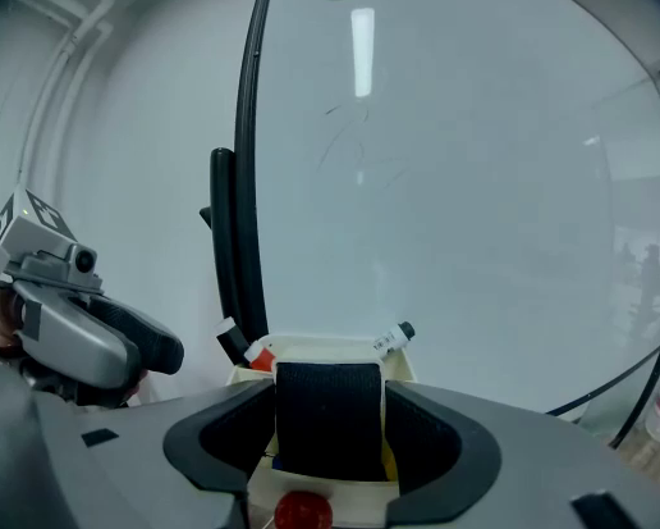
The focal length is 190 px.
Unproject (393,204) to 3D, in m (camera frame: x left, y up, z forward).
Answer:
(-0.048, 0.046, 0.140)

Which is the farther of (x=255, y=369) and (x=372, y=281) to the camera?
(x=372, y=281)

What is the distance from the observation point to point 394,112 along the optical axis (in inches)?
5.19

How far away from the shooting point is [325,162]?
0.14 meters

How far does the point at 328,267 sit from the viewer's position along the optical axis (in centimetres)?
15.2

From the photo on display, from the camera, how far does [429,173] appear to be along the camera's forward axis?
13.4cm

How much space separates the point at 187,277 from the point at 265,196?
0.13 meters

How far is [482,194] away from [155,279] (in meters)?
0.35

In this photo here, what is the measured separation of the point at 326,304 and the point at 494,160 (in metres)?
0.19

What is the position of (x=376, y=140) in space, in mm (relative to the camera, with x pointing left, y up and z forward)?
(-36, 97, 137)

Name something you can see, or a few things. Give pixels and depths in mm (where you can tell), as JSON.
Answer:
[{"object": "cream whiteboard box", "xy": [330, 346]}, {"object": "black felt eraser", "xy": [328, 400], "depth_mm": 80}, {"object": "red round magnet", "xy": [303, 516]}]

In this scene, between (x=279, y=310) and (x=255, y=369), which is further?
(x=279, y=310)

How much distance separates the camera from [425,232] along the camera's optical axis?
13.9cm

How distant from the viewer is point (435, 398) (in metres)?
0.07

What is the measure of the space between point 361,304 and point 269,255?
0.09 m

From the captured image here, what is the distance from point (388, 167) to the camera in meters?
0.14

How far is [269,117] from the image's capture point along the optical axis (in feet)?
0.48

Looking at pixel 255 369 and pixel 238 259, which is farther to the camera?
pixel 238 259
